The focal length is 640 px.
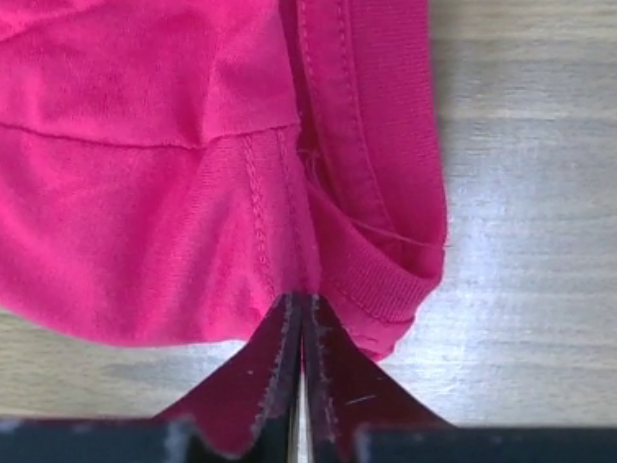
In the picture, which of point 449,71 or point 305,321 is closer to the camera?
point 305,321

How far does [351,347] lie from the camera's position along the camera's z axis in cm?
11.2

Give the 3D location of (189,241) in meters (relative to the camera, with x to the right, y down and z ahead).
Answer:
(-0.028, 0.002, 0.149)

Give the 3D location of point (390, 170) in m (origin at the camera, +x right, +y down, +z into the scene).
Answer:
(0.018, -0.015, 0.157)

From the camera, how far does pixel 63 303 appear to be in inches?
6.04

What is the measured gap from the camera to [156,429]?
38 millimetres

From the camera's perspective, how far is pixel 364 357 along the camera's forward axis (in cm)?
10.7

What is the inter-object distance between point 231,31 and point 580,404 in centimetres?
13.4

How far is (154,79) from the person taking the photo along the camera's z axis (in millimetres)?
150

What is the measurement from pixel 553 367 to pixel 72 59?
14.5cm

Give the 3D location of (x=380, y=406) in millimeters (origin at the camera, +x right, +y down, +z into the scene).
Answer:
(9, 23, 87)

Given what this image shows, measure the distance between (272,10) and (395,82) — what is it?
3.3 centimetres

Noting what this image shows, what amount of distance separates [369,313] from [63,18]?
0.097 meters

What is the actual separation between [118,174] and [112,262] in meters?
0.021

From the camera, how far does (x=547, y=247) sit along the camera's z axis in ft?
0.553

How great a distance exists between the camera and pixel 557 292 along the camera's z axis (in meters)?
0.172

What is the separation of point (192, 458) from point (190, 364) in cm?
16.5

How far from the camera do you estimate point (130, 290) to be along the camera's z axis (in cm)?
15.4

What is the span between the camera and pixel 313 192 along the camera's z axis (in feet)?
0.497

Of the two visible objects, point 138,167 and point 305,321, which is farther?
point 138,167
